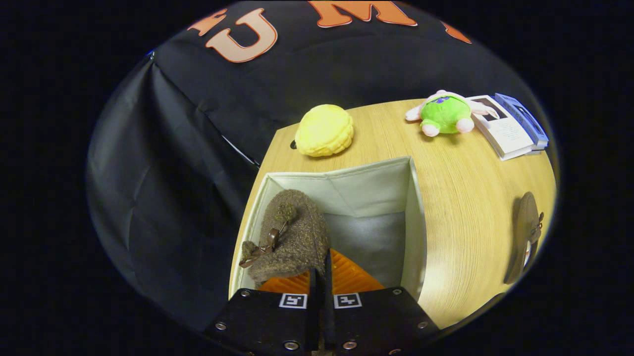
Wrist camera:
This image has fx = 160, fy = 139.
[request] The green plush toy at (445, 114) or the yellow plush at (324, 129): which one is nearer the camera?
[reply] the green plush toy
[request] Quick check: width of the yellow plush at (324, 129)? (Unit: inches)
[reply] approximately 5.8 inches
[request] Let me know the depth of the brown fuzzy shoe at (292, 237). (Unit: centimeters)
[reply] approximately 12.8 centimeters
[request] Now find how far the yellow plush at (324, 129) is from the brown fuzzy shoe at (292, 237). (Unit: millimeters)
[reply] approximately 314 millimeters
